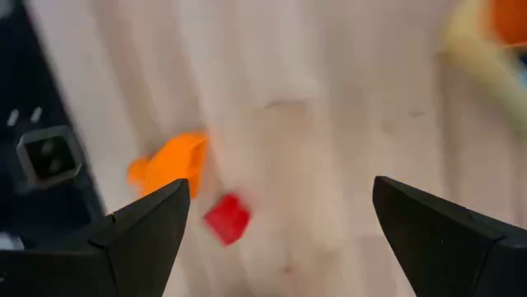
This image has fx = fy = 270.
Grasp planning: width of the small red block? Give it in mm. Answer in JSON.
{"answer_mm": 36}
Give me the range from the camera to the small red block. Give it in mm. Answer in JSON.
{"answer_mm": 219}
